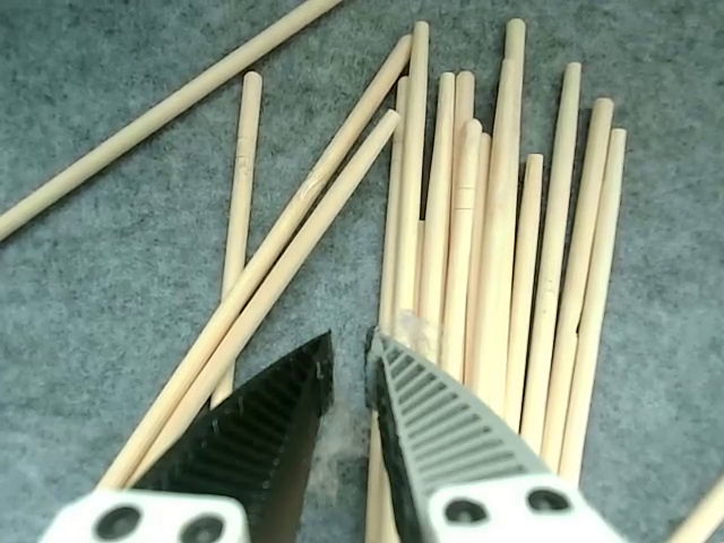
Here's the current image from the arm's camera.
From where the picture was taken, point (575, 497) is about 7.6cm away.
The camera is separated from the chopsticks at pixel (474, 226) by 13.9cm.
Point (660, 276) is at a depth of 14.4cm.
